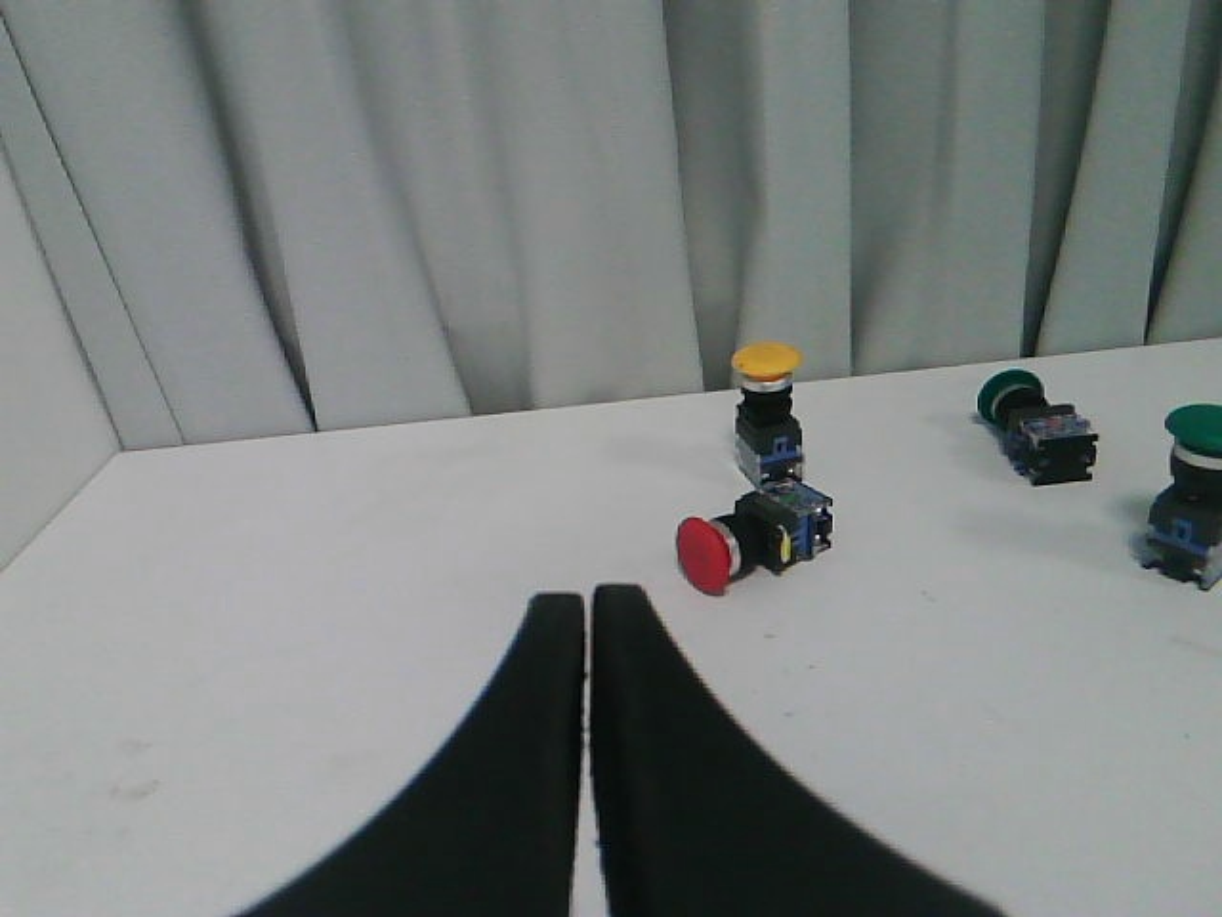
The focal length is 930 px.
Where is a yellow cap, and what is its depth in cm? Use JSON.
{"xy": [766, 362], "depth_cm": 52.1}
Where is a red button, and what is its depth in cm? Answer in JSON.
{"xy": [701, 545], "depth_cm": 44.8}
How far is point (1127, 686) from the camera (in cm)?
37.9
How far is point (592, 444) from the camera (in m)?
0.620
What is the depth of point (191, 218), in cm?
60.2
